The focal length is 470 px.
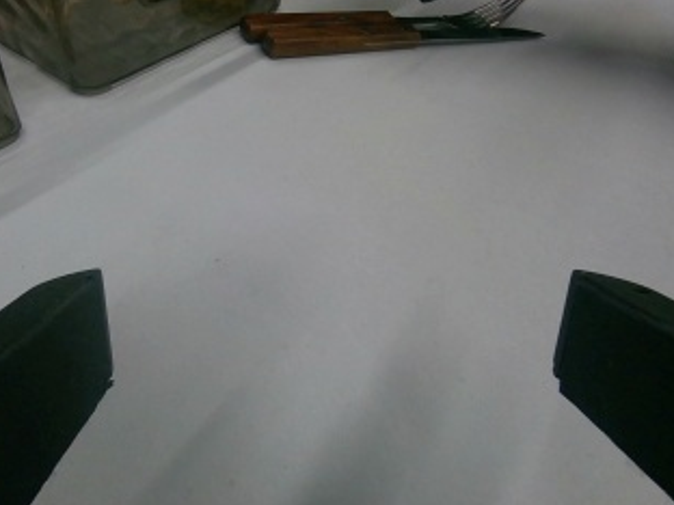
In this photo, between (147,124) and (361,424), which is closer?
(361,424)

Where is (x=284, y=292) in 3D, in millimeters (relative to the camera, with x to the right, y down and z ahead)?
(-18, 14, 159)

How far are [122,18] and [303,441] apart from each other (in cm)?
18.5

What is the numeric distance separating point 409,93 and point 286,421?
0.192 meters

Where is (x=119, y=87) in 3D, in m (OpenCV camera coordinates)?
(-0.102, -0.077, 0.210)

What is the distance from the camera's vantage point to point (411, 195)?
20.6 centimetres

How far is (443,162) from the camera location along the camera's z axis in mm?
225

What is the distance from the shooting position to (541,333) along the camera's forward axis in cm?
17.4

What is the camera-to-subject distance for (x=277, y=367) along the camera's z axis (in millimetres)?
141

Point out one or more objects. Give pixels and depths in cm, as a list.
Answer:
- cutlery (340, 33): 26.7 cm

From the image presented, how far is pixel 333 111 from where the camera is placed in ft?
0.766

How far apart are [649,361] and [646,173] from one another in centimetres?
22.4

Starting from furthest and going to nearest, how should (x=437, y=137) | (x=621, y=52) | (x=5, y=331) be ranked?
(x=621, y=52) > (x=437, y=137) > (x=5, y=331)

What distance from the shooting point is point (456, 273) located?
0.183 m

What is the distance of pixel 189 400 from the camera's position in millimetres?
129

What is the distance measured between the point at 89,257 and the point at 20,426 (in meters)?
0.104

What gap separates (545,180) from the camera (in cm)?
23.5

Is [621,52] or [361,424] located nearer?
[361,424]
